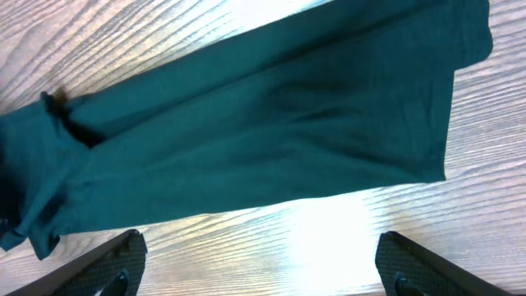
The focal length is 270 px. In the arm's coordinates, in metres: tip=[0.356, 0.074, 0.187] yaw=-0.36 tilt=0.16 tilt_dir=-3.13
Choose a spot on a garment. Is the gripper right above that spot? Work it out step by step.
Garment: pixel (298, 112)
Spot straight below the gripper: (291, 92)
Offset right in the image ≈ 0.007 m
Offset up in the image ≈ -0.020 m
Image right, in the arm's axes = (cos(yaw), sin(yaw)) = (cos(-0.36), sin(-0.36)) = (0.936, -0.352)
Image up, in the arm's axes = (-sin(yaw), cos(yaw)) = (0.352, 0.936)
Move = offset right × image right + offset up × image up = 0.007 × (0.936, -0.352) + (-0.020) × (0.352, 0.936) = (0.000, -0.021) m
Target = tip + move = (0.356, 0.074) + (0.000, -0.021) = (0.356, 0.053) m
Distance to move = √(0.000² + (-0.021)²) = 0.021 m
Lined up (within 0.02 m)? 0.021 ≥ 0.02, so no
